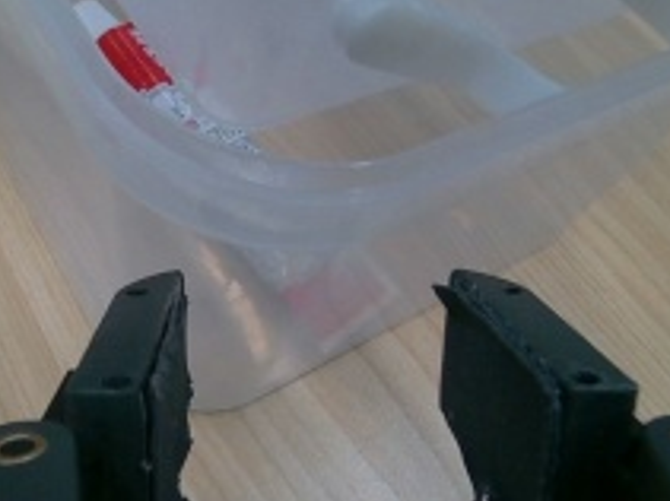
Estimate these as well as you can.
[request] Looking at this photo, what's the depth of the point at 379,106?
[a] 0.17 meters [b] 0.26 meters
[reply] [b] 0.26 meters
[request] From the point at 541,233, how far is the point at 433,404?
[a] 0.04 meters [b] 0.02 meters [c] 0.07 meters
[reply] [c] 0.07 meters
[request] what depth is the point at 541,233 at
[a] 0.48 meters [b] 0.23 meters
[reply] [b] 0.23 meters
